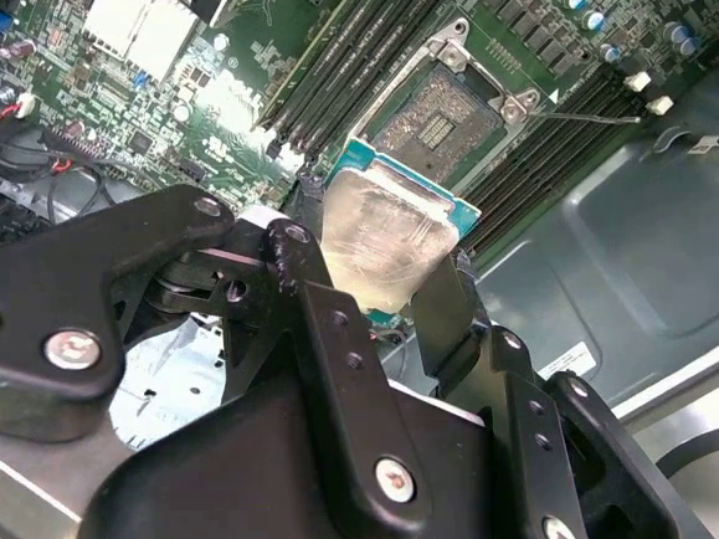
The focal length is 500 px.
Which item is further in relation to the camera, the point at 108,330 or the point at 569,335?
the point at 569,335

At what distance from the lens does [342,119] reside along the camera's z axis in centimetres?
27.8

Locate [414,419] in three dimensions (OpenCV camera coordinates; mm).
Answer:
(9, 25, 84)

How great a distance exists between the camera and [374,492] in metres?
0.059

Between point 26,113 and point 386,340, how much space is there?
274 millimetres

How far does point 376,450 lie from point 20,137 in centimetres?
31.4

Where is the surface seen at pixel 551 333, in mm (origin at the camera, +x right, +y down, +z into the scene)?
(100, 33, 259)

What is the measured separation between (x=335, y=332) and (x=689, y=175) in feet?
0.792

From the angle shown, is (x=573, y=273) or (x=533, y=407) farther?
(x=573, y=273)

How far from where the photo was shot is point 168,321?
0.097 metres

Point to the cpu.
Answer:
[388, 222]

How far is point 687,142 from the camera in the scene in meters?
0.258

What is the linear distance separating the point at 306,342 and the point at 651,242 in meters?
0.223

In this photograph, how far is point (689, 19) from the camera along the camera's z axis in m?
0.251

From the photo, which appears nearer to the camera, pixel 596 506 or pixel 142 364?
pixel 596 506

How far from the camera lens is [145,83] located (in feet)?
0.876

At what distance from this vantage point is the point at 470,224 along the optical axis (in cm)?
14.7

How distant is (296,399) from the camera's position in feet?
0.245
